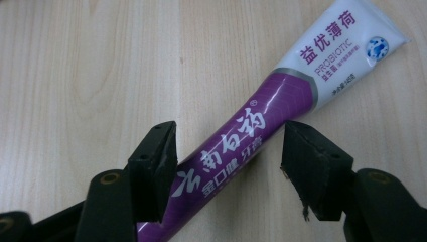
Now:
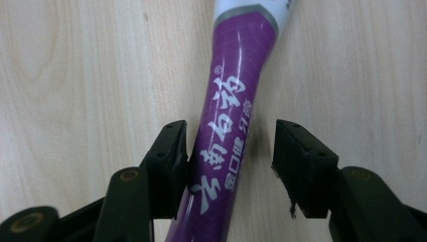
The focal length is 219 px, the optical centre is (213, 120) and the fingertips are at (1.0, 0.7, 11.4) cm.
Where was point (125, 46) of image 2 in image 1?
[162, 82]
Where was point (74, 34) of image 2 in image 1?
[123, 70]
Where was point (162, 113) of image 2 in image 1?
[185, 139]
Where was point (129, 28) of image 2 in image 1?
[167, 68]
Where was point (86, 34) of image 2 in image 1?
[132, 71]
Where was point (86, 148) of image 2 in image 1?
[115, 164]
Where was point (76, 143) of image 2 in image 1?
[108, 158]
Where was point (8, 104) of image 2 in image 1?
[61, 120]
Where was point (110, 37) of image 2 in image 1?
[151, 74]
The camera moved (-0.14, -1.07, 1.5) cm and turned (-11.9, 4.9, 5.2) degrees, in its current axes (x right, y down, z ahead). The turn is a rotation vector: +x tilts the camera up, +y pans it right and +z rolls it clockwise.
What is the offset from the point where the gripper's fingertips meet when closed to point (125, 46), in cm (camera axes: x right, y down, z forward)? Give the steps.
Match in image 1: (162, 82)
Lens distortion: small
With the camera's turn undone = (162, 82) rotated by (11.9, -4.9, -5.2) degrees = (132, 37)
Shift in y = 37 - 46 = -9 px, too small to triangulate
Depth by eye ≈ 12.0 cm
Right of the camera = (x - centre x) * depth / focal length = (125 - 213) * 12.0 / 219 = -4.8 cm
Down from the camera = (y - centre y) * depth / focal length = (46 - 120) * 12.0 / 219 = -4.1 cm
Offset = (right, down, depth) - fingertips = (-4.8, -4.1, 12.0) - (1.0, 0.7, 11.4) = (-5.8, -4.8, 0.6) cm
If I closed now, would that point be between the fingertips? no
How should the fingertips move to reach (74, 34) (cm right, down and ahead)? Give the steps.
Match in image 1: (123, 70)
Lens distortion: small, but the point shifts too little to triangulate reliably
Depth by eye ≈ 12.2 cm
Right of the camera ≈ -7.9 cm
Down from the camera ≈ -4.8 cm
Offset = (right, down, depth) - fingertips = (-7.9, -4.8, 12.2) - (1.0, 0.7, 11.4) = (-8.9, -5.5, 0.8) cm
If I closed now, would that point be between the fingertips? no
